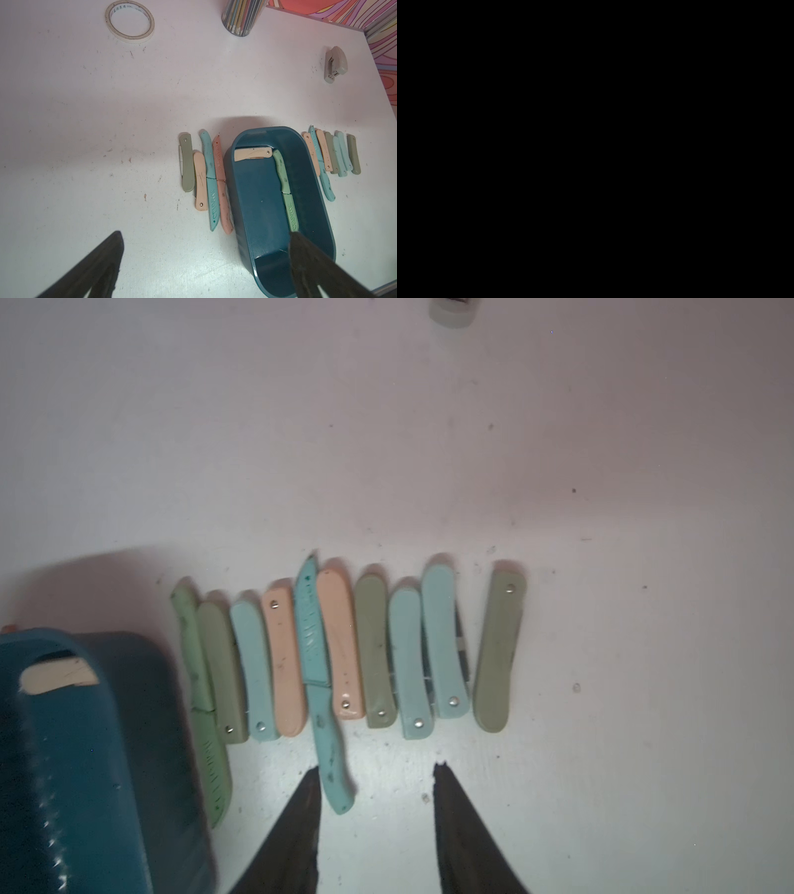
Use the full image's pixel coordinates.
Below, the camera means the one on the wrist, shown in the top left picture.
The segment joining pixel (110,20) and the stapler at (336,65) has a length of 566 millimeters.
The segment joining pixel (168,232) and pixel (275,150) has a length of 258 millimeters.
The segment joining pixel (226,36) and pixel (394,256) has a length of 634 millimeters.
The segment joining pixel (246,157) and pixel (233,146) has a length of 72 millimeters.
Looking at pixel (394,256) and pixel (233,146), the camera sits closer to pixel (233,146).
